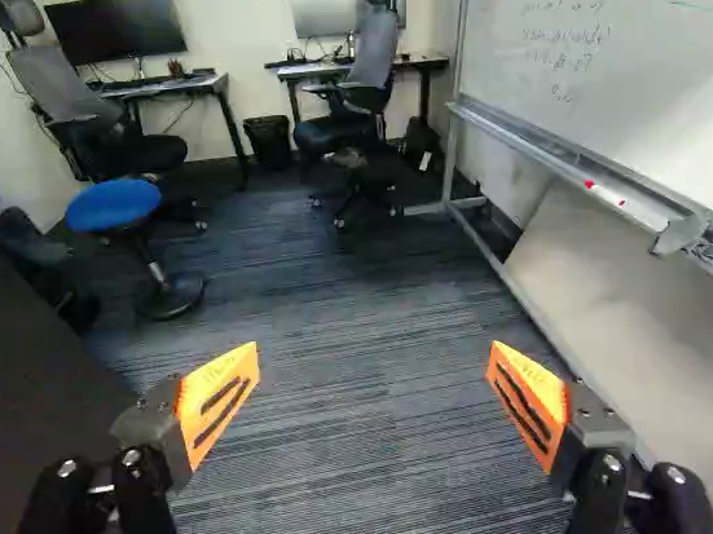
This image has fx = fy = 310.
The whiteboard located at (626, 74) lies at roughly 0.684 m from the camera.
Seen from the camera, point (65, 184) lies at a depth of 2.299 m.
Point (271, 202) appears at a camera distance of 2.325 m.
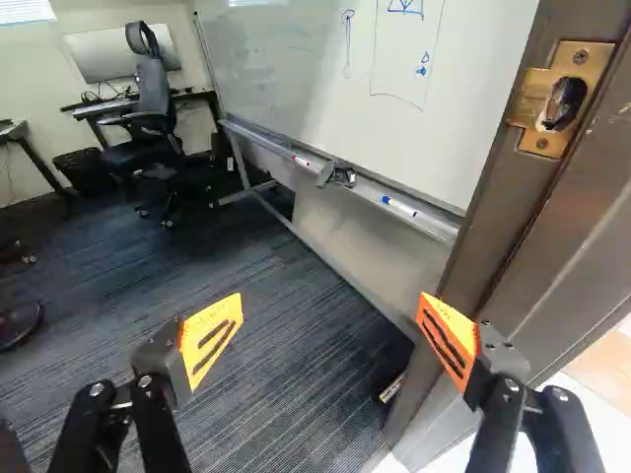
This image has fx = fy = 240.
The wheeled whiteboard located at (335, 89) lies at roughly 0.719 m from the camera.
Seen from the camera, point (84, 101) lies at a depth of 2.072 m.
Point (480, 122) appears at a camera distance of 0.452 m.
